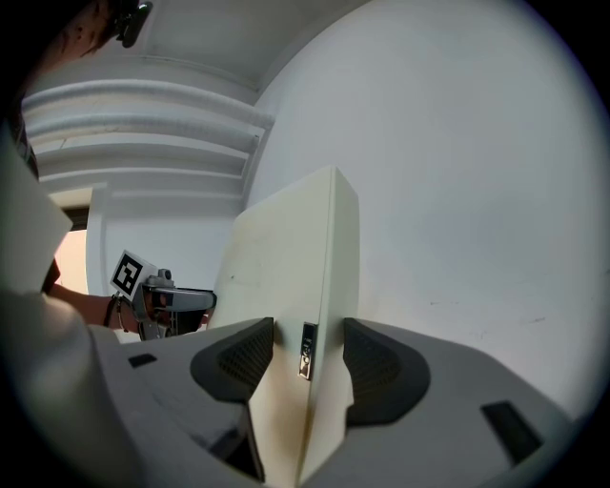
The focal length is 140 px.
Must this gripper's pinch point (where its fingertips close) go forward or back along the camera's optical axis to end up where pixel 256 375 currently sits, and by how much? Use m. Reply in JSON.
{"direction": "back", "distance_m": 0.025}

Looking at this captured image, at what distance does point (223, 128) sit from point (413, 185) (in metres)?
1.015

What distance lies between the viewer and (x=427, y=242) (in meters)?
0.271

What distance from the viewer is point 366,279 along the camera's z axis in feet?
1.264

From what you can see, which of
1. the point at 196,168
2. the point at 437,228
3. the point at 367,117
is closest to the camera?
the point at 437,228

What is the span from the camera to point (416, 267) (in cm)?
29.0

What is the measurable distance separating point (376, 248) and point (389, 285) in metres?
0.104

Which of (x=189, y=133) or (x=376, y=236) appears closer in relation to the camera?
(x=376, y=236)

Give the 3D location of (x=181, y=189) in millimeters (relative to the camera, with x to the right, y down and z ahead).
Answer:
(-825, -364, 743)

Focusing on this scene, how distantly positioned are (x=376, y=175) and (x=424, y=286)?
0.304m

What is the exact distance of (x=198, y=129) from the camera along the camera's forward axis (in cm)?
57.7

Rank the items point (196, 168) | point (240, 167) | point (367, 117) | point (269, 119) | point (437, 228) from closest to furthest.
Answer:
point (437, 228) → point (367, 117) → point (269, 119) → point (196, 168) → point (240, 167)

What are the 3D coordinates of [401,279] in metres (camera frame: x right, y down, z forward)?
(0.237, 0.088, 0.316)

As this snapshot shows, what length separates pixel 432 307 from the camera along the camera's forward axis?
0.855ft

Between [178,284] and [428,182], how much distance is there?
1.168 meters

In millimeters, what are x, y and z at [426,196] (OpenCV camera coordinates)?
(273, -108, 264)

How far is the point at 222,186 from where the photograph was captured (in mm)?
953

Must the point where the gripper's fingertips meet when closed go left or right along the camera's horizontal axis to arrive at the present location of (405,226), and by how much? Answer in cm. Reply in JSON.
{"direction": "right", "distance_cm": 24.5}

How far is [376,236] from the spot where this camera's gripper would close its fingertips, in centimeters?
32.6

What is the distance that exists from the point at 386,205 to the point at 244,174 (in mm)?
1041

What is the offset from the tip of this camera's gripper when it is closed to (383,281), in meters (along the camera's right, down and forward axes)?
(0.211, 0.046, 0.243)

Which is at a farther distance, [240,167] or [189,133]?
[240,167]

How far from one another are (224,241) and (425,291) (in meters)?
1.064

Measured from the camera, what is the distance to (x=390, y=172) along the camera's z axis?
31.6 cm

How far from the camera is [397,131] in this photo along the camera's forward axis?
28.2 centimetres

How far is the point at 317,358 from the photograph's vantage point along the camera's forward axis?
0.094 meters

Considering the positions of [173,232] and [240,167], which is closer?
[173,232]
